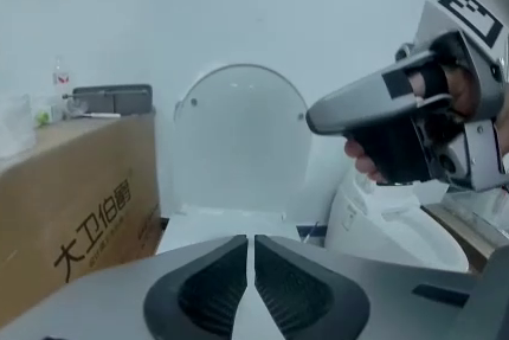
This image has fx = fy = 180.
breadth of the lid at <242, 132>: 0.359 m
